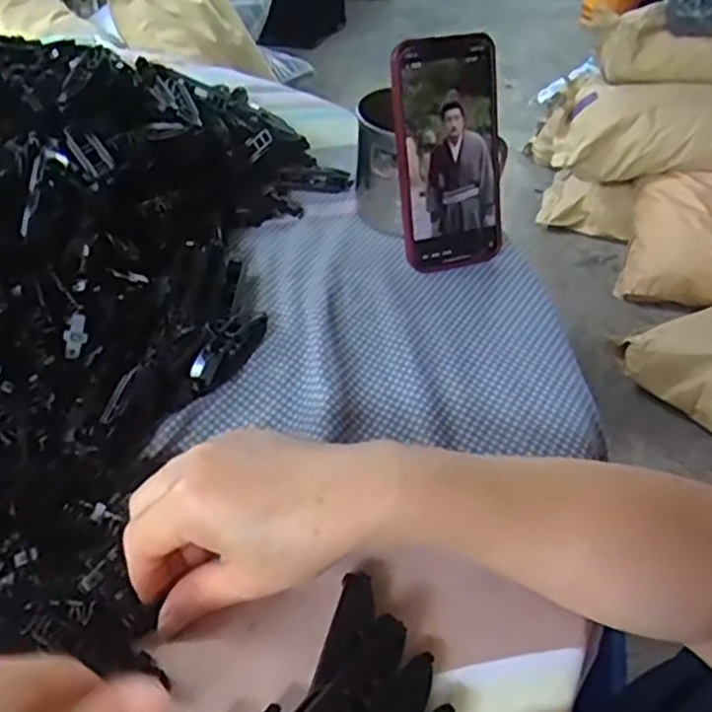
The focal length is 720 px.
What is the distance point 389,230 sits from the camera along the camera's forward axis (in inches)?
23.04

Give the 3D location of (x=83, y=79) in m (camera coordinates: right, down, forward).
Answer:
(-0.204, -0.207, 0.540)

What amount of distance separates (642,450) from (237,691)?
1.382 m

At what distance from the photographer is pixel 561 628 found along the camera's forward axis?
1.099 ft

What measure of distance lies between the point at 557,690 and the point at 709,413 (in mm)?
1327

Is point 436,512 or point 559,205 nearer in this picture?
point 436,512

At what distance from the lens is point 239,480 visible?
297 millimetres

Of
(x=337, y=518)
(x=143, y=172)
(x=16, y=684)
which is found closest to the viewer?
(x=16, y=684)

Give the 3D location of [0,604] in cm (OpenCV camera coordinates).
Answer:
(-15.2, 10.6, 30.9)

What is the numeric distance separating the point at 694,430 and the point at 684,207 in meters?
0.622

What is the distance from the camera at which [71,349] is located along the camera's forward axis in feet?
1.386

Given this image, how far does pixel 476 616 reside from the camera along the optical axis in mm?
337

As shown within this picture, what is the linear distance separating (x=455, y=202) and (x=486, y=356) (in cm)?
12.6

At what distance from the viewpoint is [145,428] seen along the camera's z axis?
397 millimetres

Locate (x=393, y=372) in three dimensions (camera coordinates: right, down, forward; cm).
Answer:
(2.4, 1.0, 45.6)

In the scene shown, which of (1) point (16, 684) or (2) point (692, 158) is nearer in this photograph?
(1) point (16, 684)

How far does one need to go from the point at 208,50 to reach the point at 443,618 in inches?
85.32

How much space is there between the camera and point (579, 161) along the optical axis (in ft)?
6.131

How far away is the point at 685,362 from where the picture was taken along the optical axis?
151.3cm

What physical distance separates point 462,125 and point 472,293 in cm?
11.9

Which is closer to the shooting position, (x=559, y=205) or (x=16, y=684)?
(x=16, y=684)

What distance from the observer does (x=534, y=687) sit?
31.6 centimetres

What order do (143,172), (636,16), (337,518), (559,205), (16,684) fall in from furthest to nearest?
(559,205) → (636,16) → (143,172) → (337,518) → (16,684)
